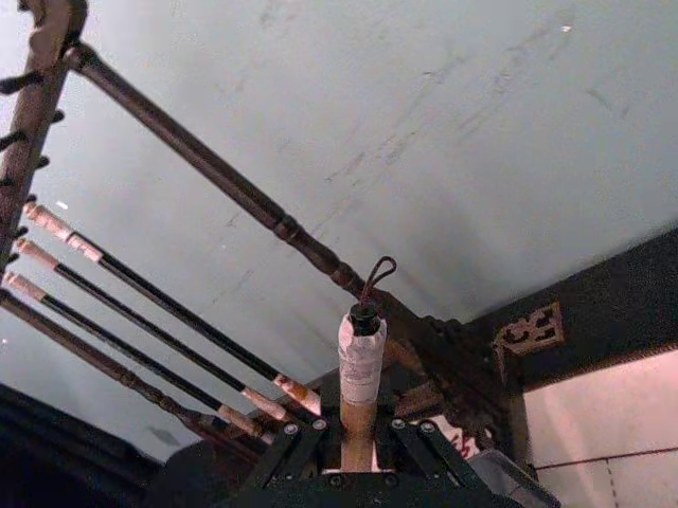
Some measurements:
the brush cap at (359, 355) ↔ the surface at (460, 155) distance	20.1 cm
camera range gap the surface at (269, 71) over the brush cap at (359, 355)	14.7 cm
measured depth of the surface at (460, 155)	28.9 cm
